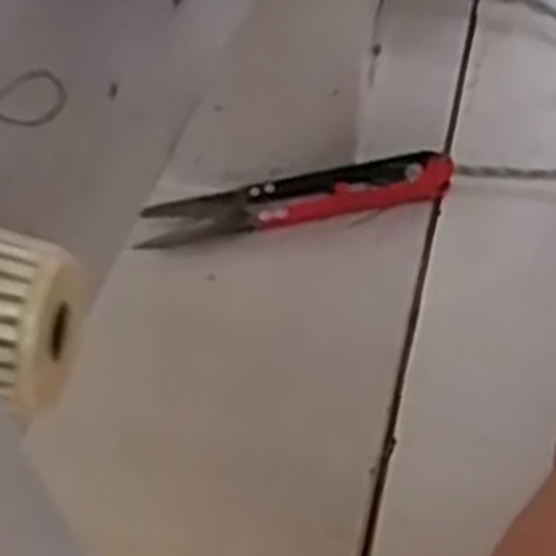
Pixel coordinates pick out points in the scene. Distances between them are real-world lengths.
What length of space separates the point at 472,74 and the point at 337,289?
0.121m

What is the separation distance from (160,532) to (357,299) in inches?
4.14

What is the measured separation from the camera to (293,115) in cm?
39.1

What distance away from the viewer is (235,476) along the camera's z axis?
0.331 metres

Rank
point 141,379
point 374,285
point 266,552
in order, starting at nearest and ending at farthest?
point 266,552, point 141,379, point 374,285

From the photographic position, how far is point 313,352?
1.191 ft

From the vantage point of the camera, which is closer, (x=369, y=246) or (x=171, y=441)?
(x=171, y=441)

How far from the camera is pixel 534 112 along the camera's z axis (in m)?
0.440

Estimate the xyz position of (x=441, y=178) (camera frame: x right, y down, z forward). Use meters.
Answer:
(0.055, -0.034, 0.405)

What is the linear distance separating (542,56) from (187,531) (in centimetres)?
24.0

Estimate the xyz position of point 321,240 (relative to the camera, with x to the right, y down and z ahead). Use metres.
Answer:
(0.014, -0.012, 0.392)

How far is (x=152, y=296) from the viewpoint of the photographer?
0.370 metres

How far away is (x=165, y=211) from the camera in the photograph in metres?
0.397

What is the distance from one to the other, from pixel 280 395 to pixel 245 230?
2.49 inches

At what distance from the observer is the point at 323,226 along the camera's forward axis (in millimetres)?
394

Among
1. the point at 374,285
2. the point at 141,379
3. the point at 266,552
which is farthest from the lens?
the point at 374,285

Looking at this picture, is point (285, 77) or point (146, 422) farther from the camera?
point (285, 77)

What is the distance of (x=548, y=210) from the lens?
413 millimetres

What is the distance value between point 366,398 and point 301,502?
0.043 meters

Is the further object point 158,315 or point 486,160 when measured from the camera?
point 486,160

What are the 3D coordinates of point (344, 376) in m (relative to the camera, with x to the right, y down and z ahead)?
(0.020, 0.030, 0.360)

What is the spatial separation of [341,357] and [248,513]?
64 mm

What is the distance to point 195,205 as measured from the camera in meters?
0.395
